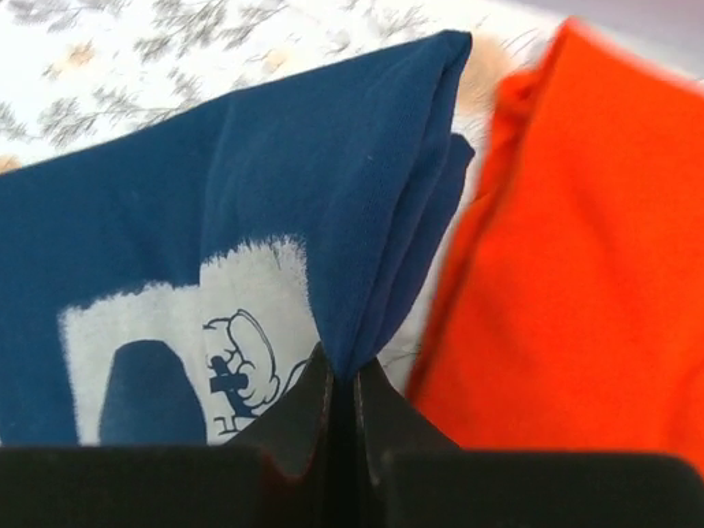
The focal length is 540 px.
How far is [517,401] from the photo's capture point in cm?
22.9

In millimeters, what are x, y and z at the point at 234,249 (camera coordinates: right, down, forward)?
(-41, -5, 188)

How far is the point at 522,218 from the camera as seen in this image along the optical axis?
235mm

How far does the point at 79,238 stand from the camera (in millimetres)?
247

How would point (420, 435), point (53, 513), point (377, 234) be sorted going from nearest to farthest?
point (53, 513), point (420, 435), point (377, 234)

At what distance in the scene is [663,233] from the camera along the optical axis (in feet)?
0.770

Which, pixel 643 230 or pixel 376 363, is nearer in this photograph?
pixel 376 363

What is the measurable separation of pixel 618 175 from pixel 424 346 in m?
0.114

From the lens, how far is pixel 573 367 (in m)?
0.231

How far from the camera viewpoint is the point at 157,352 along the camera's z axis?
0.747 ft

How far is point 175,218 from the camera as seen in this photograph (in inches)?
9.21

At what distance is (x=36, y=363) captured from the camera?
0.795 ft

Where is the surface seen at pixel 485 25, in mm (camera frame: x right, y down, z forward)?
(66, -118, 269)

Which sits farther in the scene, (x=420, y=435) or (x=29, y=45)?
(x=29, y=45)

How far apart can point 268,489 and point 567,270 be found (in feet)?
0.719

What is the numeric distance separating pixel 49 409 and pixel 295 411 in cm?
19.6

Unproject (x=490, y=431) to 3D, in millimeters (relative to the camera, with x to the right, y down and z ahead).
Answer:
(59, 72, 228)

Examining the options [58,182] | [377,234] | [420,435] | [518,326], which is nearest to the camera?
[420,435]

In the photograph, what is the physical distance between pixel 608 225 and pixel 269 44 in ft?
0.592

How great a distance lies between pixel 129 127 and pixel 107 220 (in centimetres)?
5.0

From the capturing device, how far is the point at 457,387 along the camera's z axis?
0.232 m

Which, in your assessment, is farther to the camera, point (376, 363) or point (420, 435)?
point (376, 363)

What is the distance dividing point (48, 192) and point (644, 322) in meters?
0.279
